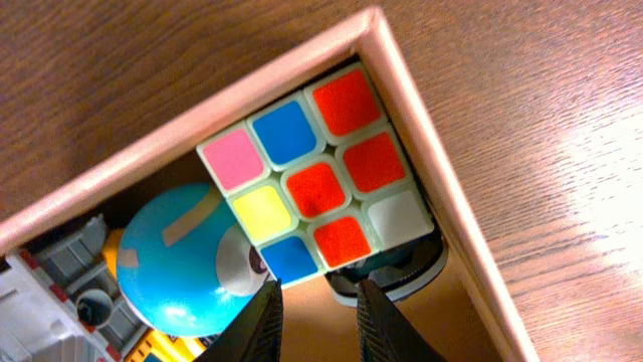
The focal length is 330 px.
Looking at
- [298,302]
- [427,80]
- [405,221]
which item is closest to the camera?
[405,221]

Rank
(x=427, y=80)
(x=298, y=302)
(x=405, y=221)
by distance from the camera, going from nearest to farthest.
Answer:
(x=405, y=221) → (x=427, y=80) → (x=298, y=302)

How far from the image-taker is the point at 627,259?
0.529ft

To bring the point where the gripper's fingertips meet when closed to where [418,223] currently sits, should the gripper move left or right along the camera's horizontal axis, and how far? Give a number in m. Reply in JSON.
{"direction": "right", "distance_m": 0.031}

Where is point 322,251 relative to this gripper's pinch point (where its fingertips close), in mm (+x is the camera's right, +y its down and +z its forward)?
(1, -10, 14)

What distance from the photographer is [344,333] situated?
0.613ft

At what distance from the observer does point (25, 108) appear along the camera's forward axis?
0.545 ft

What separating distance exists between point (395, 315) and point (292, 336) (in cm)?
14.0

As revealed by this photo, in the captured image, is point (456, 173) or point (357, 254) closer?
point (357, 254)

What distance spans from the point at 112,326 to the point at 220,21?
0.446 feet

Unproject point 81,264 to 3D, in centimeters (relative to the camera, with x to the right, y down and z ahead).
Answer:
(-9.5, 3.3, 12.7)

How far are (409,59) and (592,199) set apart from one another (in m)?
0.110

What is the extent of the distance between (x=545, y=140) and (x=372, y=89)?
0.342ft

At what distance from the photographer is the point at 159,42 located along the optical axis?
0.492 ft

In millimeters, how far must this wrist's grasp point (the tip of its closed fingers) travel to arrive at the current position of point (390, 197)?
37

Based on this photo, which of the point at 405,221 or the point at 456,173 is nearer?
the point at 405,221

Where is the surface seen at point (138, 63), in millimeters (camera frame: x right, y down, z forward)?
(-88, -56, 154)

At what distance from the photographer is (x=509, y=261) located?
0.167 m

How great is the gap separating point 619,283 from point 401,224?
0.479 feet

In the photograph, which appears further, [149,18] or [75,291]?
[149,18]

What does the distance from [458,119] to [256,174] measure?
0.322 ft

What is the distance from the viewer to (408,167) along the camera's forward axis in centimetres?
9.8

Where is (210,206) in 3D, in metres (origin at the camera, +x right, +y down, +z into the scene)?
(-0.040, 0.009, 0.117)

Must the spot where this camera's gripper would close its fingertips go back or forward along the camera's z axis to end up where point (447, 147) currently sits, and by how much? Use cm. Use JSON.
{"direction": "forward", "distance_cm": 5.7}

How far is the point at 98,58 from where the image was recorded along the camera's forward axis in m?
0.155

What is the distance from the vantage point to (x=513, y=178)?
0.506ft

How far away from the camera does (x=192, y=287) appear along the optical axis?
109mm
